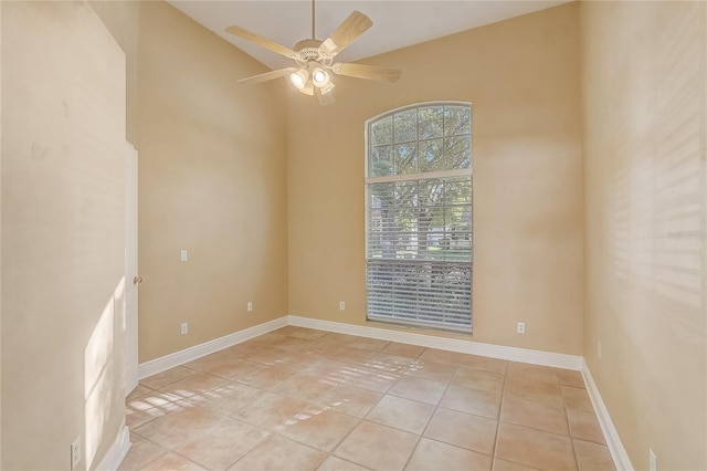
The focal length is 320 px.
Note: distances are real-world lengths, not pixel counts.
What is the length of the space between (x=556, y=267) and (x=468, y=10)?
2854mm

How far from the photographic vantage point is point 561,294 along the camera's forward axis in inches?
130

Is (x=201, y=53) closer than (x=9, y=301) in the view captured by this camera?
No

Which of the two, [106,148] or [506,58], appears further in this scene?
[506,58]

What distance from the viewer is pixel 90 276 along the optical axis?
164 cm

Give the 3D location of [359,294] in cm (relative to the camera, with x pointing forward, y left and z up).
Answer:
(442, -8, -82)

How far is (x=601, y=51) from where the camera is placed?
242 centimetres

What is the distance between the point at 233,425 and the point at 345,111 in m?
3.85

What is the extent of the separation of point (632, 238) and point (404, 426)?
1.88 meters

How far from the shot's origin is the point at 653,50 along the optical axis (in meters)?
1.47

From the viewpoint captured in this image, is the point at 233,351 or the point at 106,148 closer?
the point at 106,148

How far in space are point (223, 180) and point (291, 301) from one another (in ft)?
6.80

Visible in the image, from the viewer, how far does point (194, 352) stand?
359 cm

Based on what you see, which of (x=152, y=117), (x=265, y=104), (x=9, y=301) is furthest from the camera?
(x=265, y=104)

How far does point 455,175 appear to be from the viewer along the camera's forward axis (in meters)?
3.81

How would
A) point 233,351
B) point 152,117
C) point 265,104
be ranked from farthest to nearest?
point 265,104 → point 233,351 → point 152,117

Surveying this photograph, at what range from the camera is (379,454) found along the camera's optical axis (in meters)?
2.02

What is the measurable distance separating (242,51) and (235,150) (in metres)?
1.30

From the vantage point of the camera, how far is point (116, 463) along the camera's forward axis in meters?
1.90

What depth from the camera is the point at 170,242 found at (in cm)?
336

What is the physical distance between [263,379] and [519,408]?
2.25m

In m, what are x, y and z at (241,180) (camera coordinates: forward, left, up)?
(4.20, 1.47, 0.72)

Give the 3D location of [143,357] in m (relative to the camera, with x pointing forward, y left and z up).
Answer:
(3.11, 2.05, -1.19)
